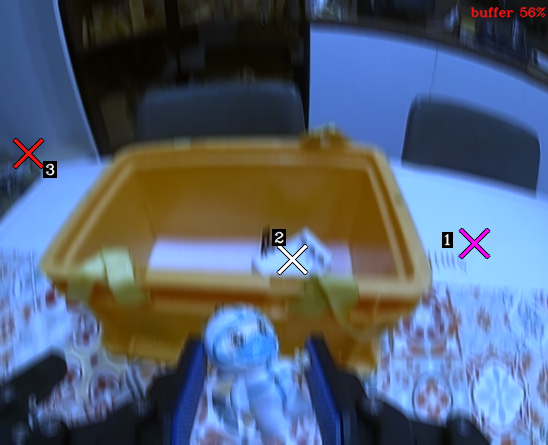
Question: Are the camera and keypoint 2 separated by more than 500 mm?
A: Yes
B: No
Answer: B

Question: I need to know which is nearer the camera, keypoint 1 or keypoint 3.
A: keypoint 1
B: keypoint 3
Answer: A

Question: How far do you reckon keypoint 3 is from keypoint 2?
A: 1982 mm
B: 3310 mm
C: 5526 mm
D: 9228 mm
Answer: A

